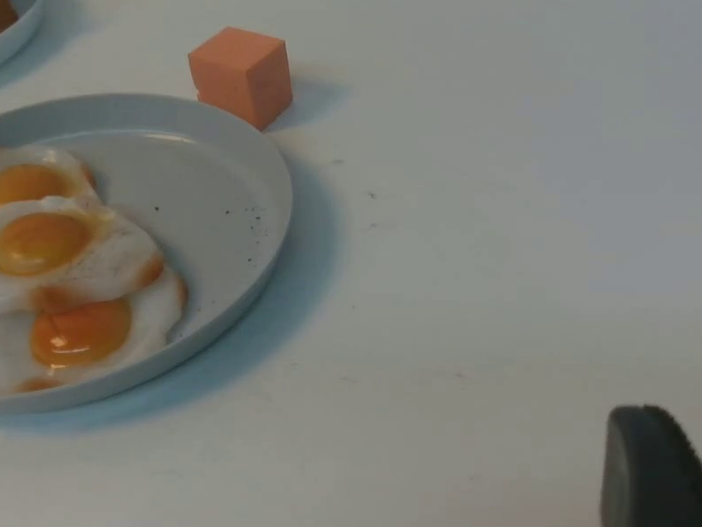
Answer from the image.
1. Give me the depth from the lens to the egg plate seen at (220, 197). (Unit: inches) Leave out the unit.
14.5
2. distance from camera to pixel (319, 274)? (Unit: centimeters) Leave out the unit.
33.7
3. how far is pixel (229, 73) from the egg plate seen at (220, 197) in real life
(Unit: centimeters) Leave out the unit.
6.8
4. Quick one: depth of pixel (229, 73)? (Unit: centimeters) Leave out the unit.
39.6
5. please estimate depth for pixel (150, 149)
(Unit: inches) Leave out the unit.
15.7
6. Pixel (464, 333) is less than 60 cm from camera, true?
Yes.
